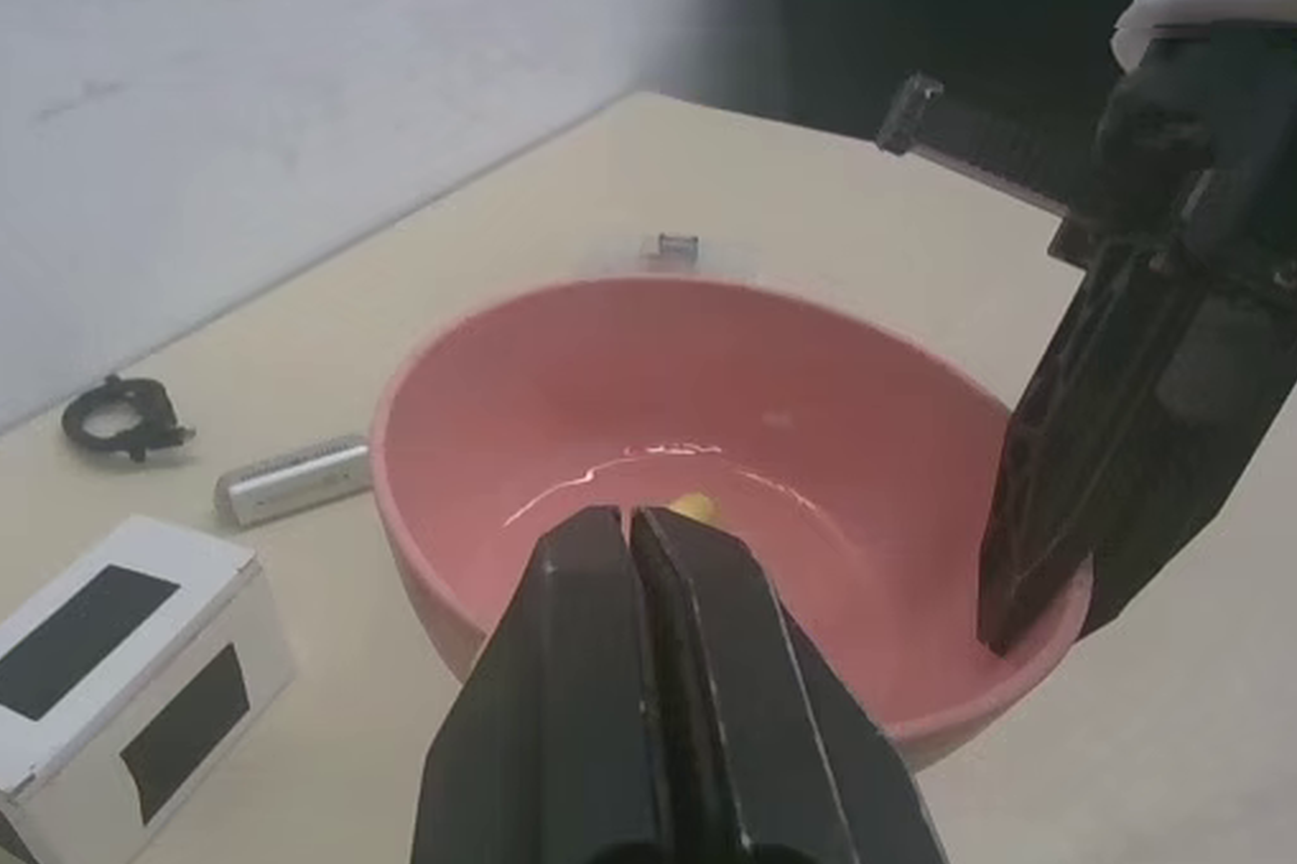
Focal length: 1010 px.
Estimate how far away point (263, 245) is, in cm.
63.0
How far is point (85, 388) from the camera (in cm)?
56.1
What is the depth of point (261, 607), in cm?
34.6
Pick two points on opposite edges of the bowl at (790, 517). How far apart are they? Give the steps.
True size ≈ 13.9 cm
Edge pixels: (373, 434), (1090, 578)
Size in pixels = √((1090 - 373)² + (578 - 434)²) = 731 px
